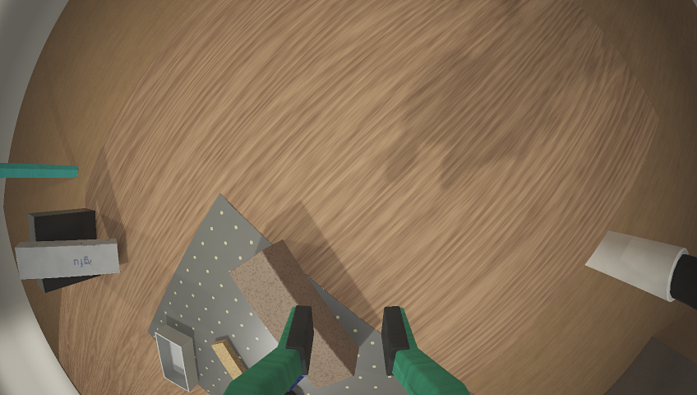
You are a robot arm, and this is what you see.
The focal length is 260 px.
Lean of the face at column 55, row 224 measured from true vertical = 0 degrees
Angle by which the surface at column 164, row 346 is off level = 89 degrees
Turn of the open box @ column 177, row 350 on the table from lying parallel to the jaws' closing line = 81 degrees
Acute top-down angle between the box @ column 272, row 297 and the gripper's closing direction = 56 degrees
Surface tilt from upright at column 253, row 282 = 90 degrees
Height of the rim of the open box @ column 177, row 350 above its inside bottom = 2 cm
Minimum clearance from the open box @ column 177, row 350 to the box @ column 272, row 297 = 16 cm
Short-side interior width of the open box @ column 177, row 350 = 5 cm
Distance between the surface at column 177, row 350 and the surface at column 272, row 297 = 24 cm
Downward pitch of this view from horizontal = 82 degrees
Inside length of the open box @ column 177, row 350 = 9 cm
